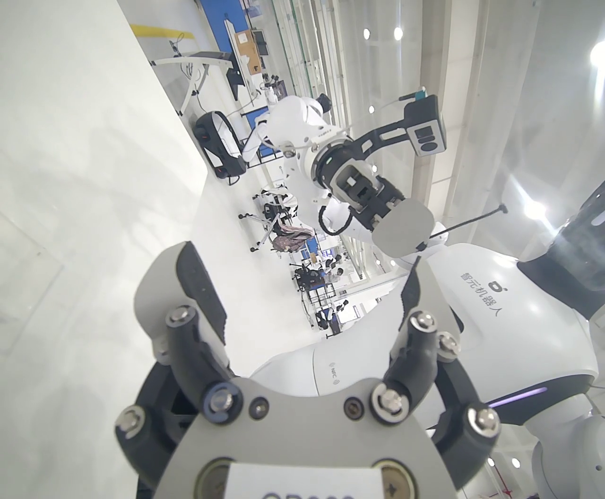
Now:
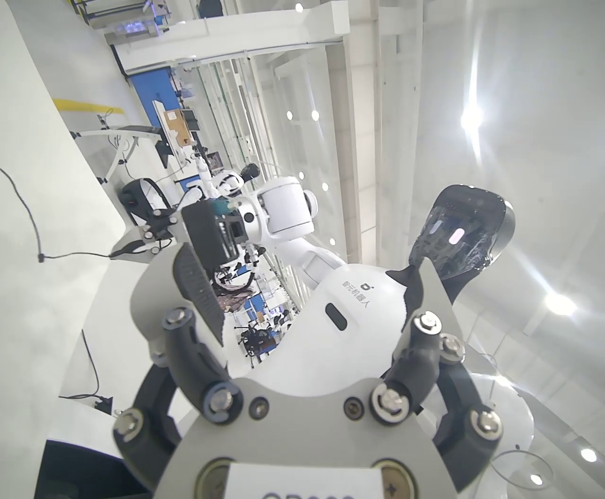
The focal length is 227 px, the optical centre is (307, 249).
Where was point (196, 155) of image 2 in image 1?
[267, 85]
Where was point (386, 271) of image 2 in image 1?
[516, 263]
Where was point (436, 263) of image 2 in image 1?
[585, 266]
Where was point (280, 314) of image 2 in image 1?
[332, 258]
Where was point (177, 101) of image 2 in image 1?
[245, 21]
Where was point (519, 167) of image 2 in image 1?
out of view
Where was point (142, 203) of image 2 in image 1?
[214, 139]
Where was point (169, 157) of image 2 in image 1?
[239, 87]
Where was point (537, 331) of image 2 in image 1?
out of view
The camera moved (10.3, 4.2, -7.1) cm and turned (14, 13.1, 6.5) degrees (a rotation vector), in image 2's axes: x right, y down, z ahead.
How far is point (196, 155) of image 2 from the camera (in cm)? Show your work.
Same point in image 1: (267, 85)
Lens distortion: small
With the camera's turn undone = (267, 85) rotated by (-14, -13.1, -6.5) degrees = (205, 158)
Disparity in x = 205 - 196 = 9 px, too small to triangulate
Depth ≈ 245.5 cm
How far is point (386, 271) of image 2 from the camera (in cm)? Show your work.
Same point in image 1: (516, 263)
Lens distortion: too large to triangulate
Depth ≈ 51.4 cm
